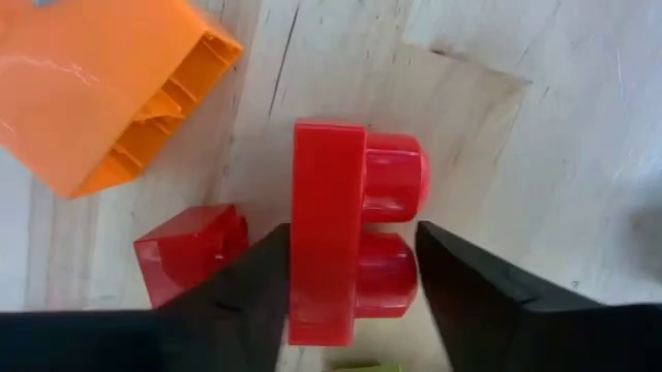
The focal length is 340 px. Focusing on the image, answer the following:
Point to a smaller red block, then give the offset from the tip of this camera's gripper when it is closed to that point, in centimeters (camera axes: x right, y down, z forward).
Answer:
(191, 253), offset (-4.9, 0.1, -1.6)

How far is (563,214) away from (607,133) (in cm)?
3.0

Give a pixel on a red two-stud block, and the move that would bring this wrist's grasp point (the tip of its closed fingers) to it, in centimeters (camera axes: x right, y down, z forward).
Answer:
[326, 248], offset (-1.2, -0.2, -2.1)

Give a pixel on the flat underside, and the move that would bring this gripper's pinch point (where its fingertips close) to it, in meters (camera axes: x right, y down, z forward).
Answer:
(293,279), offset (-0.020, 0.007, -0.020)

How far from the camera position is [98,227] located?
129mm

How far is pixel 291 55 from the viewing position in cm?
11.1

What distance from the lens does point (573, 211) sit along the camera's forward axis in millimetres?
115

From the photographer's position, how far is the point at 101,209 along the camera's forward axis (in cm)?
12.7

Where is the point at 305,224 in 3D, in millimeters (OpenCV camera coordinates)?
(-6, 10, 87)

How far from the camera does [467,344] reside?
7.5 cm

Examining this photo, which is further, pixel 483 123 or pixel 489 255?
pixel 483 123

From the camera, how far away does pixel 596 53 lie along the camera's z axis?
10.5cm

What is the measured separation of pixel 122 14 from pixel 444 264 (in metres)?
0.100

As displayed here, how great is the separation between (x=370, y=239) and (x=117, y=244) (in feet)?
0.324

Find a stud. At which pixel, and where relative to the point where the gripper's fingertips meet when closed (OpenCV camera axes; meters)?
[403,274], offset (0.011, 0.007, -0.012)

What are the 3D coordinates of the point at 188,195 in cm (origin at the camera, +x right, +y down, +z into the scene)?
(-5.2, 0.4, 12.4)

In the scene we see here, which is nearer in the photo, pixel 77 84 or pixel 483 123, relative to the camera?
pixel 77 84

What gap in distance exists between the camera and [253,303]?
65 mm

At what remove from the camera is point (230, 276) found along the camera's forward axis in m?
0.070

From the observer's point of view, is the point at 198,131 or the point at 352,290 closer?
the point at 352,290

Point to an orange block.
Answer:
(93,93)
